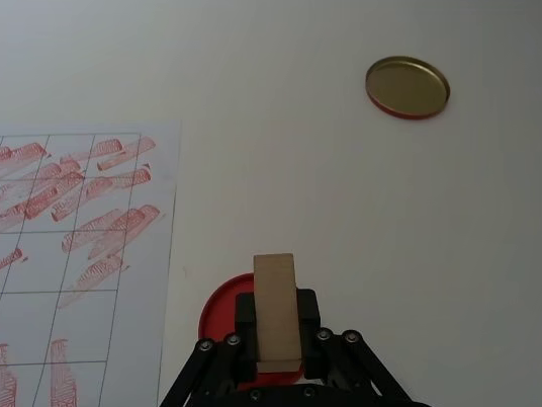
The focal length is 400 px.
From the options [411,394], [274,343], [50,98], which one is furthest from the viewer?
[50,98]

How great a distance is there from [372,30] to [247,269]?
0.782 ft

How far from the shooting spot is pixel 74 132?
0.283 meters

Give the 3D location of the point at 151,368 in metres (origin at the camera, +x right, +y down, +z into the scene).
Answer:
(-0.063, 0.087, 0.209)

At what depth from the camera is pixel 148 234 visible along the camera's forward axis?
0.247m

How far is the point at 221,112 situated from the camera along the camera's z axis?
296mm

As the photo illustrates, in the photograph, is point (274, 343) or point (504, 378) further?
point (504, 378)

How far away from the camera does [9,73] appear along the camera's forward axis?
305 mm

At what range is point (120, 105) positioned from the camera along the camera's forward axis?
295mm

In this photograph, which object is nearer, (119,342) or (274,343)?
(274,343)

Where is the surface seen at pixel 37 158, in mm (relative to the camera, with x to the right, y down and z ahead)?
(-162, -31, 272)

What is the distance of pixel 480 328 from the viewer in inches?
8.90

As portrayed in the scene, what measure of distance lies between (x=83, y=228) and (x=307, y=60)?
21.3 centimetres

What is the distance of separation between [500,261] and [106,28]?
0.345 metres

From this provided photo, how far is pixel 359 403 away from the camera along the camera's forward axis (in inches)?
4.31

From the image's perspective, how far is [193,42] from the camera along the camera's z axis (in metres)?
0.328

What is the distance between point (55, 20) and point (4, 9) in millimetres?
48

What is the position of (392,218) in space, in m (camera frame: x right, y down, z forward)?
(0.079, 0.009, 0.259)

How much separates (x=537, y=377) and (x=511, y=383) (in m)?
0.015

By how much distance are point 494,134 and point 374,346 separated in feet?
0.612

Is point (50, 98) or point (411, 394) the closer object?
point (411, 394)

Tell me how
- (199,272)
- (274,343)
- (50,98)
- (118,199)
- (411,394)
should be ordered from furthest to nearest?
(50,98) → (118,199) → (199,272) → (411,394) → (274,343)

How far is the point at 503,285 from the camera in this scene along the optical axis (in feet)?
0.785
